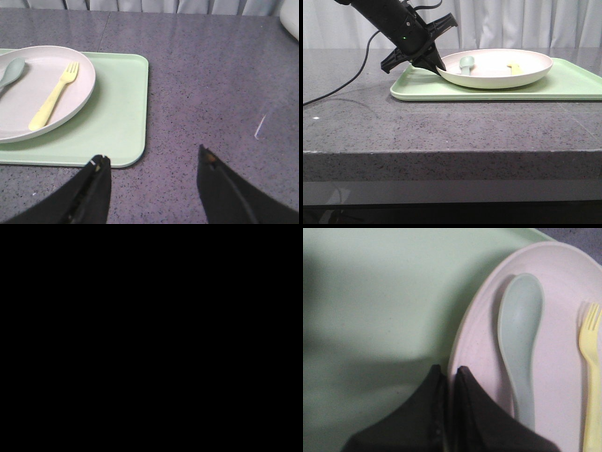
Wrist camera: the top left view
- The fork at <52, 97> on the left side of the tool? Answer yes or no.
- yes
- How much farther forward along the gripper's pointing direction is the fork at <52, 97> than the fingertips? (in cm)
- around 27.1 cm
